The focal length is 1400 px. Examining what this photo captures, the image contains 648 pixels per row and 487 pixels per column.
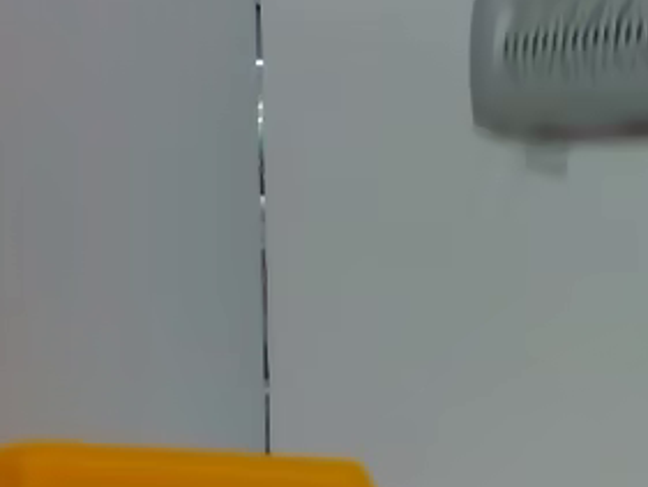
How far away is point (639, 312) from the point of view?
0.828 meters

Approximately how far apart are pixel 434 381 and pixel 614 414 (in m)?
0.115

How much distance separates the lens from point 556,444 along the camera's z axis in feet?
2.786

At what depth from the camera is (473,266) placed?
0.871m

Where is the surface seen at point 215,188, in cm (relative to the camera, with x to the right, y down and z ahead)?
(-6.9, -3.5, 89.3)

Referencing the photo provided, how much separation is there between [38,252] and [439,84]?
278 mm

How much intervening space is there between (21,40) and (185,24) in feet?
0.484

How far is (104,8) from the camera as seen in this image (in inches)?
31.75

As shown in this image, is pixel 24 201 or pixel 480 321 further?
pixel 480 321

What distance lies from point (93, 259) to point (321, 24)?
23.2 cm

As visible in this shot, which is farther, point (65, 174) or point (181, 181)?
point (181, 181)

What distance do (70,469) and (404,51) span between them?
0.379 m

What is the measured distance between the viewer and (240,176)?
3.014 ft

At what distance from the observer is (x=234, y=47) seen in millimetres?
915

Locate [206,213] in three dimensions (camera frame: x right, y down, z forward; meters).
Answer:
(-0.074, -0.019, 0.884)

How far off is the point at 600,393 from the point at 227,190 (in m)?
0.268

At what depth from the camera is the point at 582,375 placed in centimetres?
84.3

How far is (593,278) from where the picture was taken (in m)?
0.840

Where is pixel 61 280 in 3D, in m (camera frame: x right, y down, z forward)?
(-0.142, 0.020, 0.764)

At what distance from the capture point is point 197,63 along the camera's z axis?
2.886 feet
